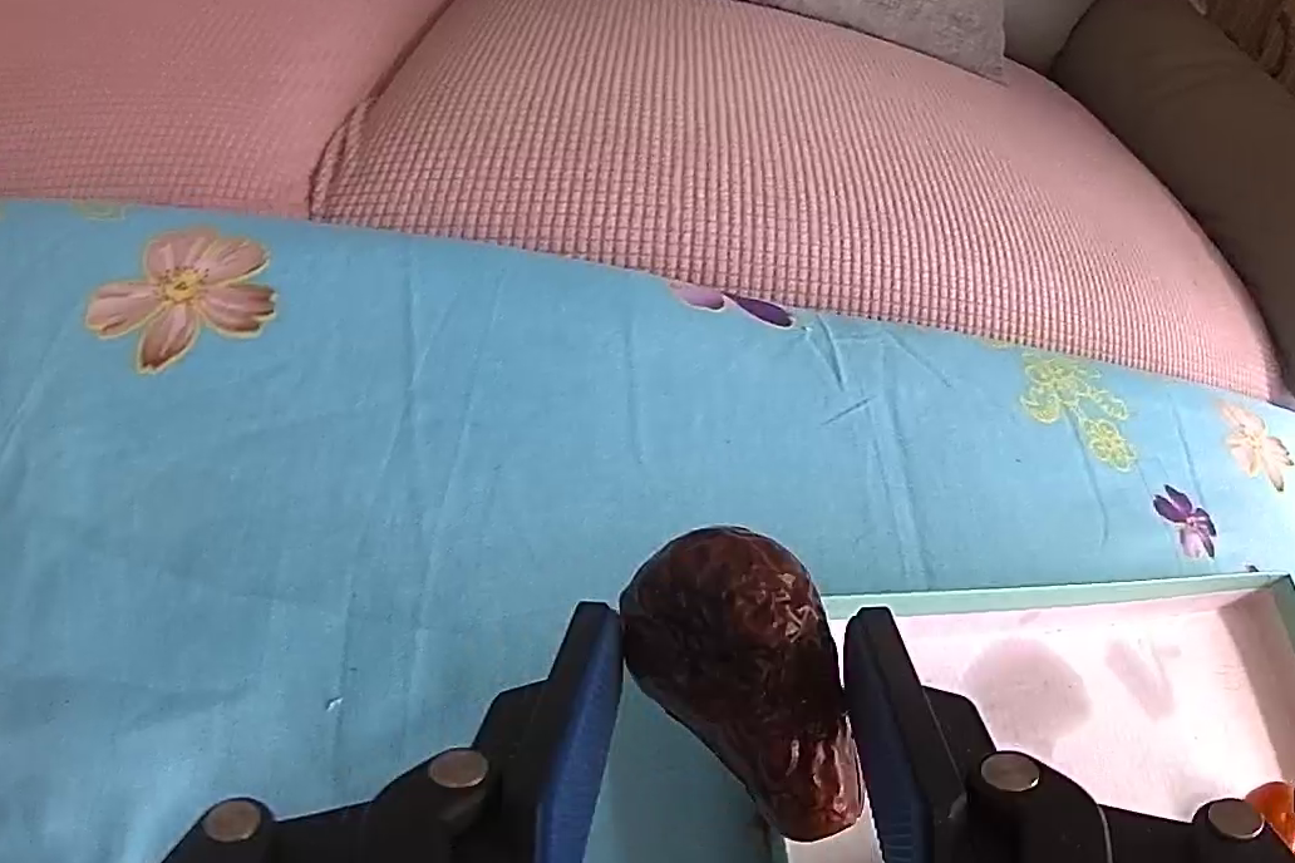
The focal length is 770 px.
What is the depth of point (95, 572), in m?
0.183
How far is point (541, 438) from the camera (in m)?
0.273
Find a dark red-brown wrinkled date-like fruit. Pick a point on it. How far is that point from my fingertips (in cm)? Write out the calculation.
Where the fingertips would meet: at (723, 623), depth: about 13.1 cm
Dark red-brown wrinkled date-like fruit: at (749, 675), depth: about 11.4 cm
Ahead = object depth - fingertip depth = 11.4 - 13.1 = -1.7 cm
Right of the fingertips: about 0.4 cm
Down from the fingertips: about 0.4 cm
Distance = sqrt(ahead^2 + right^2 + down^2) = sqrt((-1.7)^2 + 0.4^2 + 0.4^2) = 1.8 cm
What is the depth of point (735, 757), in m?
0.116
